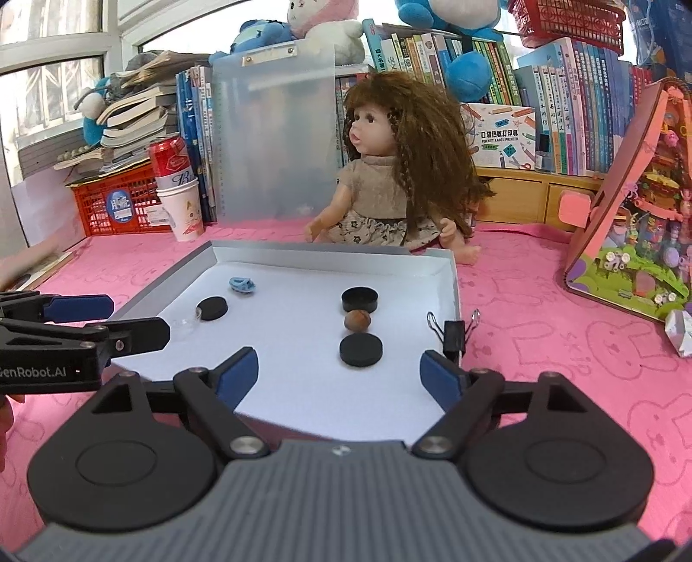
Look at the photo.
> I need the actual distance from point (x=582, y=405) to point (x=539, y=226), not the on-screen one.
The distance of point (x=582, y=405) from point (x=539, y=226) is about 44 centimeters.
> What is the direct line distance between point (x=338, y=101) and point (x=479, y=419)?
The direct distance between point (x=338, y=101) and point (x=479, y=419) works out to 48 centimeters.
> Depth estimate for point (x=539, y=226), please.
In this image, the depth of point (x=539, y=226) is roughly 42 centimeters.
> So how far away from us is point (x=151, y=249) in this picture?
Point (x=151, y=249) is at a depth of 50 centimeters.
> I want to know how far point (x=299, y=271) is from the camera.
From the look of it, point (x=299, y=271) is 37 centimeters from the camera.
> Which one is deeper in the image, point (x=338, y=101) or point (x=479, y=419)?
As for point (x=479, y=419) and point (x=338, y=101), the farther away is point (x=338, y=101).
